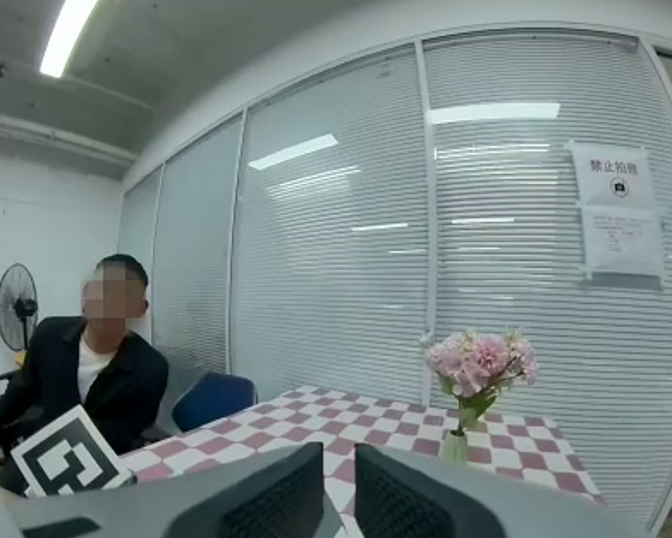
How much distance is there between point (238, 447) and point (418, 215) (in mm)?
976

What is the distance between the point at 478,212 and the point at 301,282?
79.7cm

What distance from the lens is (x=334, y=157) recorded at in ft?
3.99

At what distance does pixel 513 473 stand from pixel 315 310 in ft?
3.07

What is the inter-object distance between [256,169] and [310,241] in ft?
2.04

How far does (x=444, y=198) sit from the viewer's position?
0.94 metres

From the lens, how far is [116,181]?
8.996ft

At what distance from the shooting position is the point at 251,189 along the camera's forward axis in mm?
1464

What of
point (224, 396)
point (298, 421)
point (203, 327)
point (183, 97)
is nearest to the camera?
point (298, 421)

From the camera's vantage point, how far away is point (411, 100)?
3.495 ft

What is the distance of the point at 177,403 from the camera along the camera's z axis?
921mm

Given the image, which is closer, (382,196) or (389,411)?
(389,411)

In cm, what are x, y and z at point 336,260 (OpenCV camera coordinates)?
(0.0, -3.8, 113.1)

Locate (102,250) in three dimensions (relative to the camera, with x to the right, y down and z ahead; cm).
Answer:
(-276.3, -34.1, 250.7)

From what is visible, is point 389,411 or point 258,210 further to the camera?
point 258,210

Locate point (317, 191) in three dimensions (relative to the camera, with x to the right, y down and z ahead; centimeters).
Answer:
(-8.9, -36.9, 123.3)

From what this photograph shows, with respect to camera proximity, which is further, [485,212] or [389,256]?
[389,256]

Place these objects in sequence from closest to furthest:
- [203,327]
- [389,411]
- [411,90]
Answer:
[389,411] → [411,90] → [203,327]

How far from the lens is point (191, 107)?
2.05 metres

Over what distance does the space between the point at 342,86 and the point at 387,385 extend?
1468mm

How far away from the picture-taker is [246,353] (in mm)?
1333

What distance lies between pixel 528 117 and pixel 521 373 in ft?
3.32

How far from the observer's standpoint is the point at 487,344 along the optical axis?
33.9 centimetres
